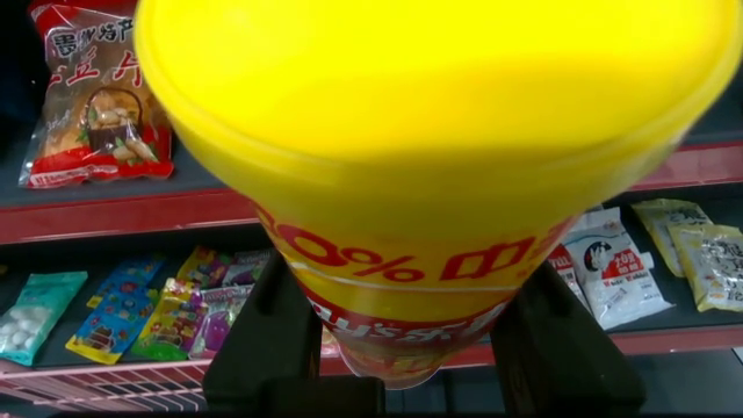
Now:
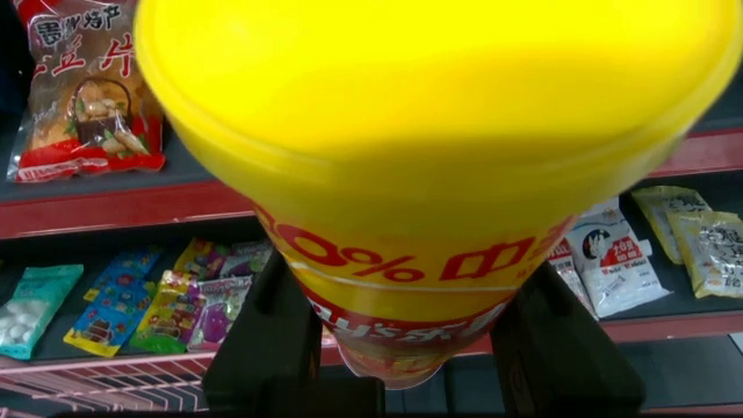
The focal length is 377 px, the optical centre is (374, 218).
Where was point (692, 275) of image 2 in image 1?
[694, 288]
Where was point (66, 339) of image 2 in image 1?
[68, 346]
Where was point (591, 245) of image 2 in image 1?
[593, 257]
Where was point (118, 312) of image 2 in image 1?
[121, 320]
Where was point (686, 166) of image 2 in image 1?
[684, 178]
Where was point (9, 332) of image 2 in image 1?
[12, 338]
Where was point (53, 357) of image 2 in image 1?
[55, 363]
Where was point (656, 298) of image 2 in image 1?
[658, 311]
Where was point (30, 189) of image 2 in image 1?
[40, 195]
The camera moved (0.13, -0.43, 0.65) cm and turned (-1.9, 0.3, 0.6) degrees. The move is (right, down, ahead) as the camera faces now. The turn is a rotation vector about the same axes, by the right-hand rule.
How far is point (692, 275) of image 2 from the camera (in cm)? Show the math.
In image 1: (694, 288)
Lens distortion: small
Without the rotation = (694, 288) rotated by (1.9, -0.3, -0.6) degrees = (690, 272)
Parallax in y = 272 − 275 = -3 px, too small to triangulate
Depth ≈ 68.7 cm
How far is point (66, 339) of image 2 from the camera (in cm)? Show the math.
In image 1: (68, 346)
Lens distortion: small
Without the rotation = (68, 346) rotated by (1.9, -0.3, -0.6) degrees = (69, 336)
Parallax in x = 69 − 66 = 3 px, too small to triangulate
Depth ≈ 74.1 cm
